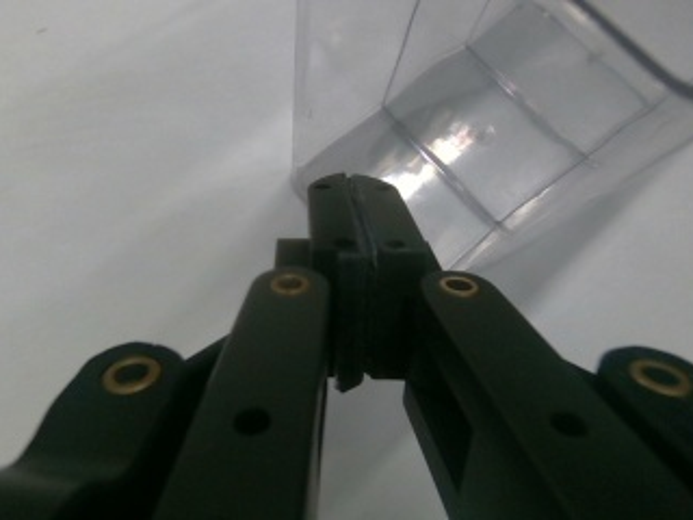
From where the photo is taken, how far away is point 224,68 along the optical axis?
0.16 metres

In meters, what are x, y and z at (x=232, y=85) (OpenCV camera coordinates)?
(-0.038, -0.058, 0.155)

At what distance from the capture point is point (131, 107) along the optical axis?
0.15 meters

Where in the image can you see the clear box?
[510,120]

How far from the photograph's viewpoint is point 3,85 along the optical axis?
14.4 cm

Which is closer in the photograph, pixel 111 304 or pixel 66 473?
pixel 66 473

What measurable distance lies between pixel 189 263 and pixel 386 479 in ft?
0.27

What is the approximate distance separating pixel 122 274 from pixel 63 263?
0.02m

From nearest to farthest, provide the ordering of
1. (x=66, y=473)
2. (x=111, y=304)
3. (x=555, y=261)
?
(x=66, y=473), (x=111, y=304), (x=555, y=261)

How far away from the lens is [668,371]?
0.07m

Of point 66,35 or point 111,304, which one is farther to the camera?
point 66,35

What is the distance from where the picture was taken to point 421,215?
5.83 inches

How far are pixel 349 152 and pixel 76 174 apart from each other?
8.5cm

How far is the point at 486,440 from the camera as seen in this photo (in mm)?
61

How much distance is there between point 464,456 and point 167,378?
46mm

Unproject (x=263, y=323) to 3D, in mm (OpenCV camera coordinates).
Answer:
(-13, 10, 72)

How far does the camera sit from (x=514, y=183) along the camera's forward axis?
156mm

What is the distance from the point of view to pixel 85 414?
0.182ft
